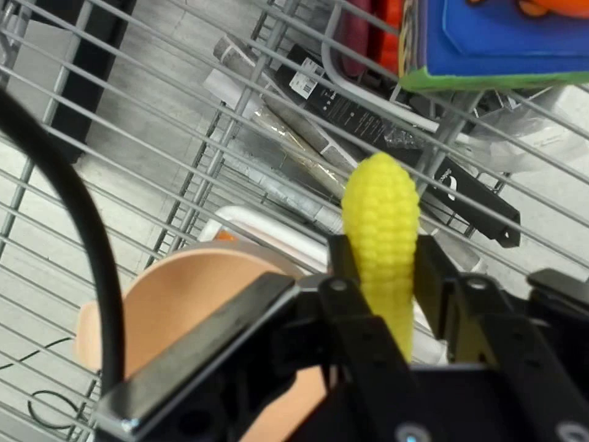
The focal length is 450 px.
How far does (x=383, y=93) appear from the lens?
0.681 meters

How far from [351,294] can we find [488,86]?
0.126m

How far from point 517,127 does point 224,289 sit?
1.792 ft

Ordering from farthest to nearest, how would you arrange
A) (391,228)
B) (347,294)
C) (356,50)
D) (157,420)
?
(356,50) → (391,228) → (347,294) → (157,420)

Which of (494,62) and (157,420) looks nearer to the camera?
(157,420)

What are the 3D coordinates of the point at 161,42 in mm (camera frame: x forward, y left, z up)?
(922, 269, 361)

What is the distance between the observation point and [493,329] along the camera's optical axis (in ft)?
0.326

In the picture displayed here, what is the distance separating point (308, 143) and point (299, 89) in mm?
112

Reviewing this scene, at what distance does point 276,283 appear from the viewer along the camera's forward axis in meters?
0.131

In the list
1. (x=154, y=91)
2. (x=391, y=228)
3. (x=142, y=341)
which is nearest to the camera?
(x=391, y=228)

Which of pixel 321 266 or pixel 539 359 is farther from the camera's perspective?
pixel 321 266

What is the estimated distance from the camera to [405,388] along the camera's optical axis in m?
0.080

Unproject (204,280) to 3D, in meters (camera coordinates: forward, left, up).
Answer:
(0.250, 0.050, -0.033)

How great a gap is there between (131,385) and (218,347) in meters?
0.019

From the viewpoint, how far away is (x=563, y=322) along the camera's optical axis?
119mm

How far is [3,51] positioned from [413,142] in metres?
0.517

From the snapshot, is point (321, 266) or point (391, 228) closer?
point (391, 228)

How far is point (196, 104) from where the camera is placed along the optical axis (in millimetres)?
936

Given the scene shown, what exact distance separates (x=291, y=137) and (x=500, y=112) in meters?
0.332

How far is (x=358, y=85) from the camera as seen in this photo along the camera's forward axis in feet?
2.197

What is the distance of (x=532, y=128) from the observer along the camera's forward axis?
24.13 inches

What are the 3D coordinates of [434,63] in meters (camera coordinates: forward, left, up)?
(0.168, -0.053, 0.059)

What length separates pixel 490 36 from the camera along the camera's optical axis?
16.1 cm
